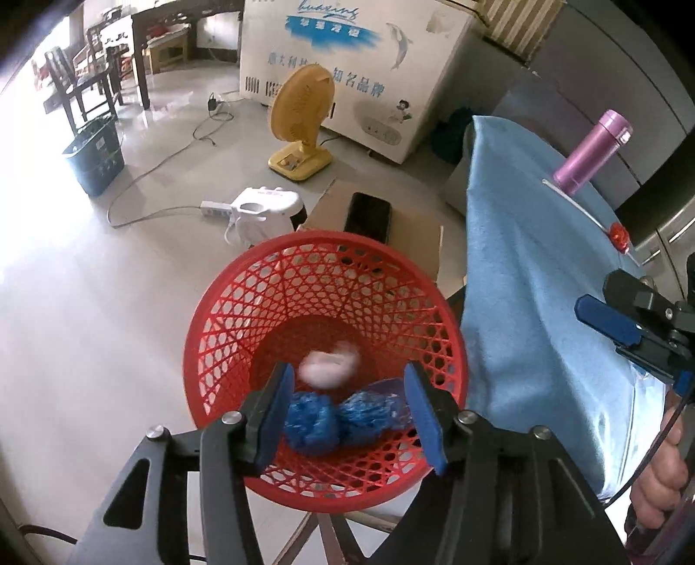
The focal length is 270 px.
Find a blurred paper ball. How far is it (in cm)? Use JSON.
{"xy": [328, 370], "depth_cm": 28.4}
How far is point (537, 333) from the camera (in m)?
0.192
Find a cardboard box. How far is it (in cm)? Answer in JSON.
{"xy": [417, 235], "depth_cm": 43.5}
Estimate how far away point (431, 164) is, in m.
1.214
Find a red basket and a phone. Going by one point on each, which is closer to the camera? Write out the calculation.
Red basket: at (243, 304), depth ≈ 22.8 cm
Phone: at (368, 216), depth ≈ 40.9 cm
Comparison: 22.8 < 40.9
Closer: red basket
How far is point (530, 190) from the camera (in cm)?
28.6
